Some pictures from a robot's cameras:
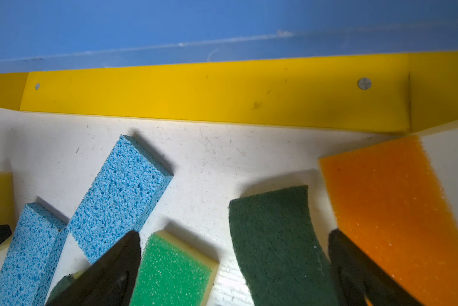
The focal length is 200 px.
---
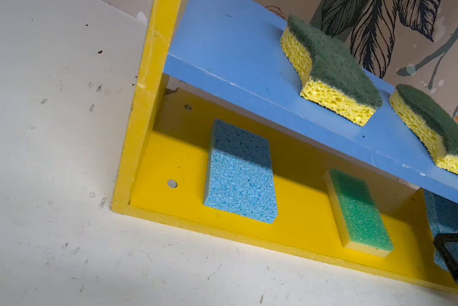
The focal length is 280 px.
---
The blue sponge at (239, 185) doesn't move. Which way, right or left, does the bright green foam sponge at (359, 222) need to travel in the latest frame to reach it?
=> left
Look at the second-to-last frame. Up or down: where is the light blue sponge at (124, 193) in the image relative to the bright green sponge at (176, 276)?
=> up
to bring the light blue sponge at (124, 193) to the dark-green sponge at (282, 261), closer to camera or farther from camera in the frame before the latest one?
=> closer
